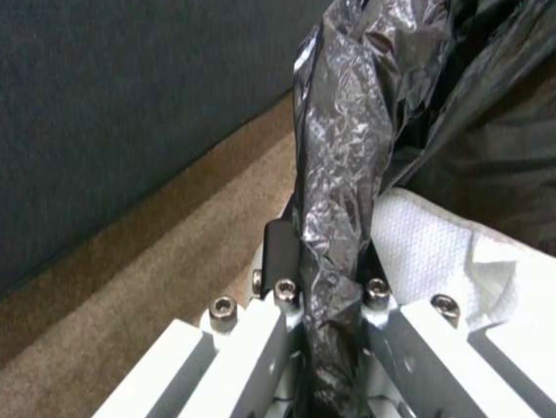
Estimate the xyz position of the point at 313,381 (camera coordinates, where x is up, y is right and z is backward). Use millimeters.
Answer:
(-37, 10, -89)

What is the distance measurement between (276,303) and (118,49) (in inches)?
6.77

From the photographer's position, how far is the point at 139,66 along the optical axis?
212 mm

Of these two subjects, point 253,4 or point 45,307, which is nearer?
point 253,4

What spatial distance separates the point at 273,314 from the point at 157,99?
0.186 m

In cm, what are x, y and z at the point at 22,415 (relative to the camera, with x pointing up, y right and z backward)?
(-16.5, -27.3, -33.5)

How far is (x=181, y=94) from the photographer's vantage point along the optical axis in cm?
24.5

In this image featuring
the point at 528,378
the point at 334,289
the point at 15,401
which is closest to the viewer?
the point at 528,378

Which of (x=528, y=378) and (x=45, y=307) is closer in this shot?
(x=528, y=378)

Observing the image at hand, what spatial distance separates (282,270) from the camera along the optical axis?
0.107 metres

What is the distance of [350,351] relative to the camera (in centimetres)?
9.1

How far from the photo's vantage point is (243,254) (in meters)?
0.468

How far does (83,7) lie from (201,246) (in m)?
0.322

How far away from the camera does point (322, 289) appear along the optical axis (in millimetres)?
94

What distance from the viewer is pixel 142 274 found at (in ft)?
1.447

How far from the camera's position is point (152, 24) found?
0.210 meters

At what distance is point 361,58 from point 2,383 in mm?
455

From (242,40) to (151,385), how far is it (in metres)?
0.246

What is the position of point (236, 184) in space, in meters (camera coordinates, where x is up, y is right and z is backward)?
(0.032, -0.073, -0.552)

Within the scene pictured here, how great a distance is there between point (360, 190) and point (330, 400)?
0.048 m

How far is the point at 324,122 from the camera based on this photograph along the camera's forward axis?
0.105 meters

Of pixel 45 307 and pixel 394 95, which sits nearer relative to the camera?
pixel 394 95

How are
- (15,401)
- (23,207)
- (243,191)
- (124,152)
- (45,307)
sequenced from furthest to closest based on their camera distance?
1. (243,191)
2. (45,307)
3. (15,401)
4. (124,152)
5. (23,207)
